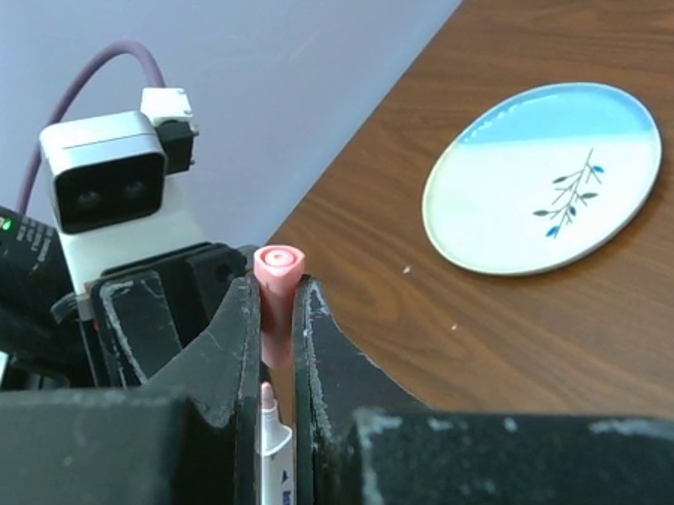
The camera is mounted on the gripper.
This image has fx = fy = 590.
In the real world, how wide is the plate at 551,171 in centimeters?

Approximately 20.7 cm

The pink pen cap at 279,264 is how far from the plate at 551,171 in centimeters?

Approximately 45.0 cm

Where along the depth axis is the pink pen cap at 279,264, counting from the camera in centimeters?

Approximately 13.6 cm

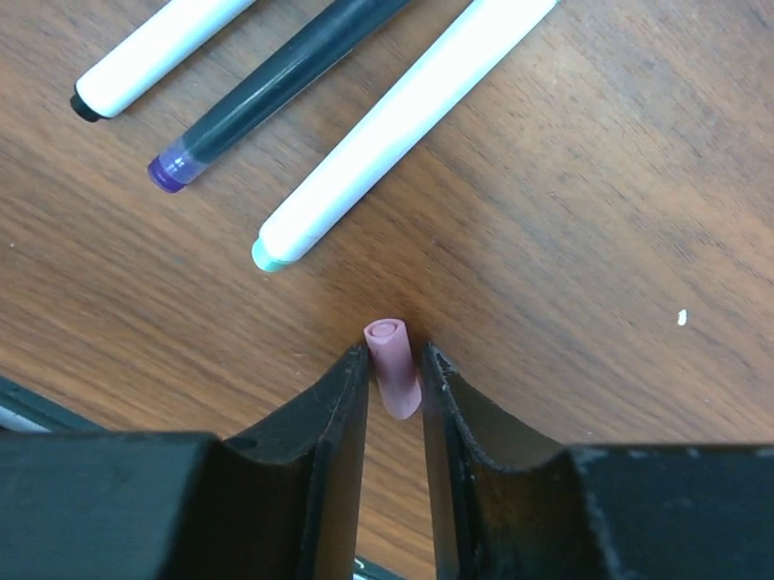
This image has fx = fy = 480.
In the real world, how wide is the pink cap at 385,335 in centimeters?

Approximately 1.1 cm

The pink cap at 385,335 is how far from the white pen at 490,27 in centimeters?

Approximately 8.2 cm

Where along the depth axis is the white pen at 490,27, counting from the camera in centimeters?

Approximately 10.0 cm

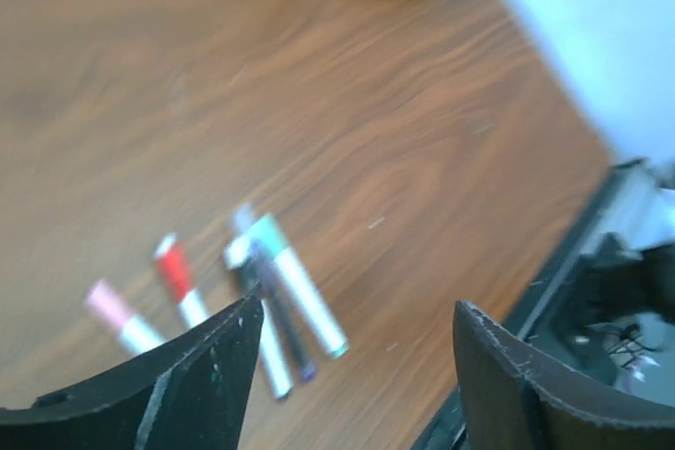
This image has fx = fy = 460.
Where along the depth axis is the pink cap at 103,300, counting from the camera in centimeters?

Approximately 29.4 cm

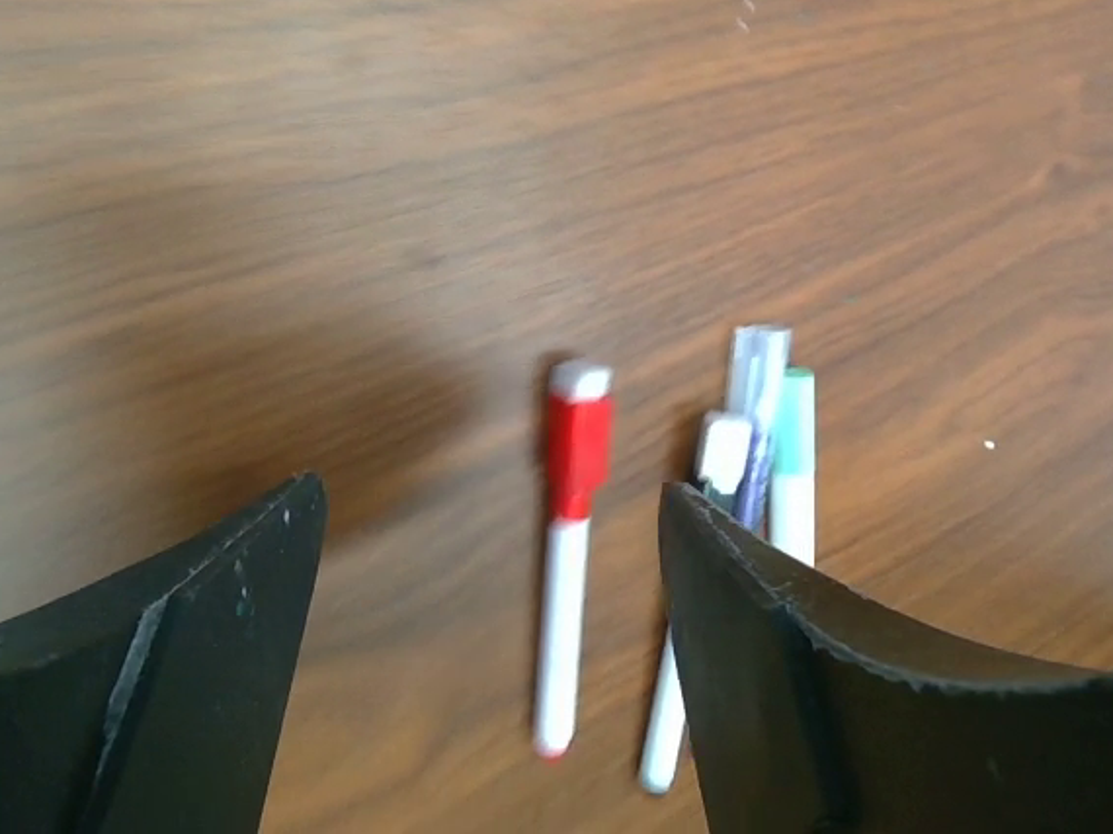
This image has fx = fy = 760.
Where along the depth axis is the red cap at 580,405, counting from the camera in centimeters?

Approximately 18.3 cm

